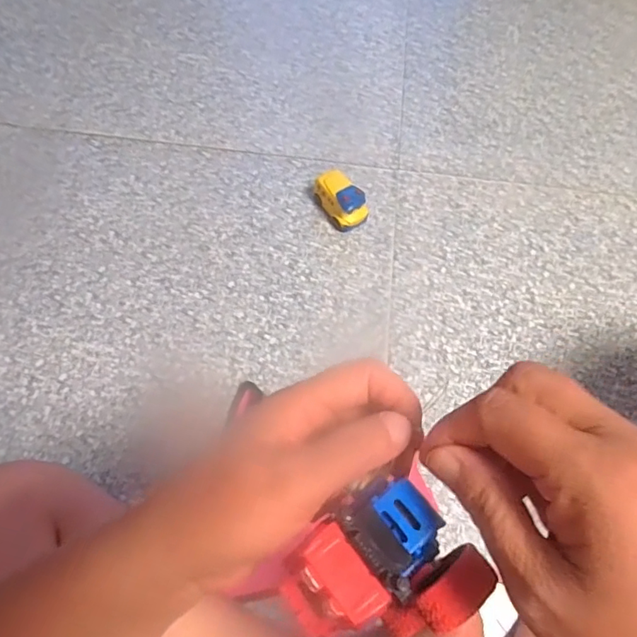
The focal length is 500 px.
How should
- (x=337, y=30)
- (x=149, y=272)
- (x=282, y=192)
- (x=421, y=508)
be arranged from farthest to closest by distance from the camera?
(x=337, y=30), (x=282, y=192), (x=149, y=272), (x=421, y=508)

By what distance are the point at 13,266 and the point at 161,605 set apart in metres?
0.672

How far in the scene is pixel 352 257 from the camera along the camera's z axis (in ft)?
2.525

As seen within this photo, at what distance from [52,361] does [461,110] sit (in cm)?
81.0

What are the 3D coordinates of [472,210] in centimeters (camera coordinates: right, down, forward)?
(25.4, -17.7, 82.3)

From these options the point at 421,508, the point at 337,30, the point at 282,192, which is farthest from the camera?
the point at 337,30

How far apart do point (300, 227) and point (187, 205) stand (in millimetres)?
185

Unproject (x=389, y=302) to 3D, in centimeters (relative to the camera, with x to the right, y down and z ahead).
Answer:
(10.5, -2.4, 73.9)

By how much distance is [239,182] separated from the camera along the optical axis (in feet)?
2.714

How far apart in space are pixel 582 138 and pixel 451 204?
313mm

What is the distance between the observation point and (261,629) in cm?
46.5

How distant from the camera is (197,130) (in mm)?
882

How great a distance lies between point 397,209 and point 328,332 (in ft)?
0.816

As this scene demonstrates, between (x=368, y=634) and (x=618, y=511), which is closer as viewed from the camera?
(x=618, y=511)

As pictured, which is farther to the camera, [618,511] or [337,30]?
[337,30]

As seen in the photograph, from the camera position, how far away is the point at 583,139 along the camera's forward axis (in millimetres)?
915

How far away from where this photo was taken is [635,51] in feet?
3.369

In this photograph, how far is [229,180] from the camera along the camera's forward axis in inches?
32.62

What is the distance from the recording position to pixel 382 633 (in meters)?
0.480

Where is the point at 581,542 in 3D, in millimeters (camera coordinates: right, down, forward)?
(84, 71, 159)

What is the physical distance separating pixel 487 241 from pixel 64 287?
0.646 m

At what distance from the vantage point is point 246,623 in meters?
0.461

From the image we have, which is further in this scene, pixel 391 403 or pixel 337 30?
pixel 337 30
